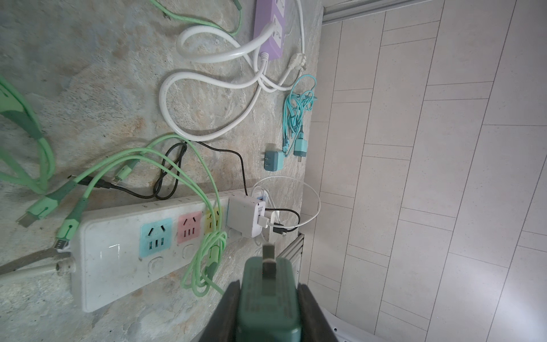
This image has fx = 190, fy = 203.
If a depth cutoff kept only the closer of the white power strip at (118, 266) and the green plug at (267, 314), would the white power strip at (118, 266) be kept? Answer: no
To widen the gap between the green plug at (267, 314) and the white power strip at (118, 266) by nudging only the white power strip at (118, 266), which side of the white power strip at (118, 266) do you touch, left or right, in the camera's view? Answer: right
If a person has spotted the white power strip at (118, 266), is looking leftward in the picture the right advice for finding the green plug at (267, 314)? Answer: no
